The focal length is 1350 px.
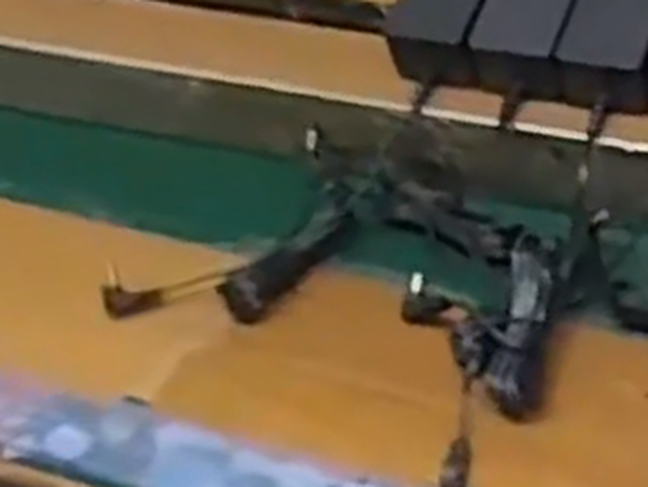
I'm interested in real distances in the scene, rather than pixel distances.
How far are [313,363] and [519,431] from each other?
10.0 cm

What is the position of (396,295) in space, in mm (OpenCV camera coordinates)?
(34, 24, 621)

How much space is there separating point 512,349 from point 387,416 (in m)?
0.058

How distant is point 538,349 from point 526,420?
0.031 meters

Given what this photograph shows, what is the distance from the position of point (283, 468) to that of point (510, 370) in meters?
0.099

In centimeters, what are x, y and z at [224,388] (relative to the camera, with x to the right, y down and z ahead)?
(-4.0, 6.2, 60.9)

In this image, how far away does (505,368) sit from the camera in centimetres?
56.0

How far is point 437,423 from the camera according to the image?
1.831ft

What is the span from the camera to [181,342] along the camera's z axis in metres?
0.633

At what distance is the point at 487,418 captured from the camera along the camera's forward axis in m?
0.557

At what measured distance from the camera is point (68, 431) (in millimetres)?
609

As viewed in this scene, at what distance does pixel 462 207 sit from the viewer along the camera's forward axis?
63.9cm

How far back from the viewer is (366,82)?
680 millimetres

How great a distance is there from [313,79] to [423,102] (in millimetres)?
83

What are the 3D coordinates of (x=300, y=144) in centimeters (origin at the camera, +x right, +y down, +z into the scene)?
(-1.0, -5.0, 69.6)

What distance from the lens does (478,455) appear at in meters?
0.551

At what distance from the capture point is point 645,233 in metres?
0.594

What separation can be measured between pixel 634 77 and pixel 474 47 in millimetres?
76
